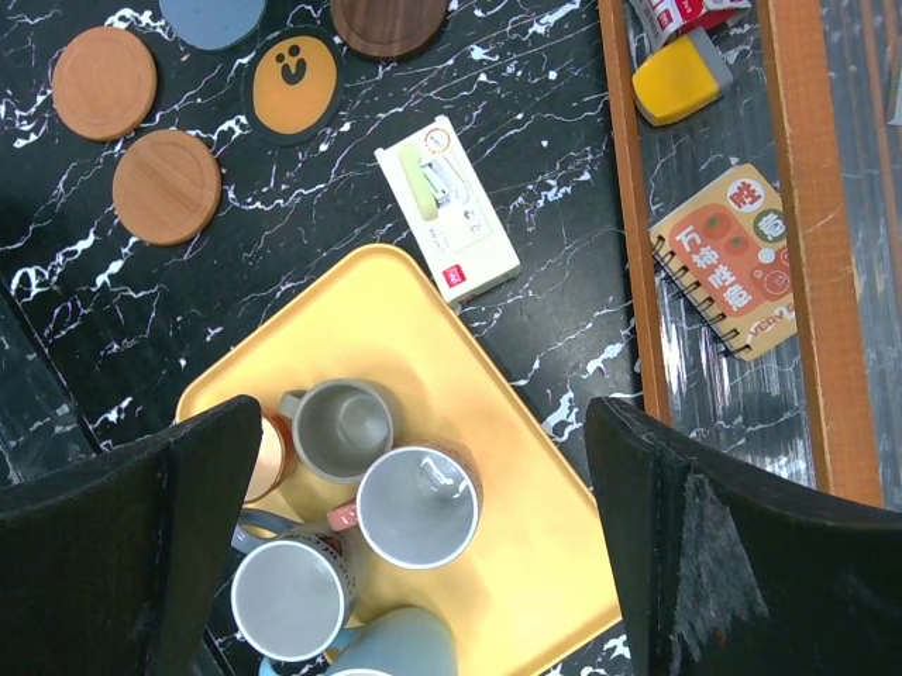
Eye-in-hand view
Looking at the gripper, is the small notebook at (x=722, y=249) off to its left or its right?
Right
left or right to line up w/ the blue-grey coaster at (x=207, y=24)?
Left
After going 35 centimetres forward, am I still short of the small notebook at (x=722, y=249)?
No
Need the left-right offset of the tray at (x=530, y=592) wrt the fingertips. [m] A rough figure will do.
Right by 0.06 metres
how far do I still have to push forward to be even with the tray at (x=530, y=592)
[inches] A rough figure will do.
1 inch
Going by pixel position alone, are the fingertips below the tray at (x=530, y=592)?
No
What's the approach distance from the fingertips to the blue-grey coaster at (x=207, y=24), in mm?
382 millimetres
